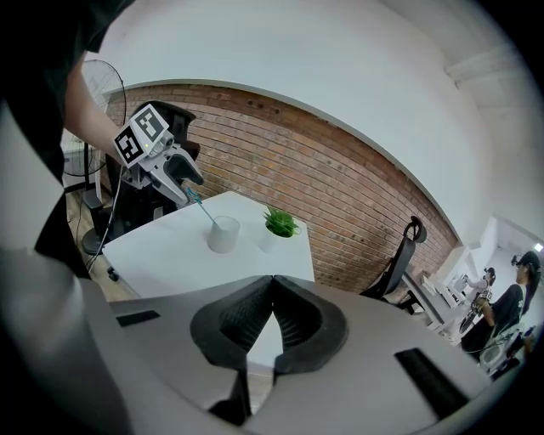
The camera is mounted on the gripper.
Question: Tell me how far into the scene the spot at pixel 269,141 sits, measured from the camera.
(A) 0.266 m (B) 0.460 m (C) 0.794 m (D) 0.154 m
Answer: C

Question: farther from camera: the spot at pixel 163,206 than the spot at pixel 303,154?
(A) No (B) Yes
Answer: A

Question: What is the distance between the camera and the spot at pixel 320,125?
(A) 1.078 m (B) 0.720 m (C) 0.481 m (D) 0.321 m
Answer: B

Question: distance from the spot at pixel 320,125 to the spot at pixel 269,141?
(A) 0.180 m (B) 0.359 m
Answer: B

Question: distance from camera to the spot at pixel 235,195?
(A) 0.886 m (B) 0.427 m
Answer: A

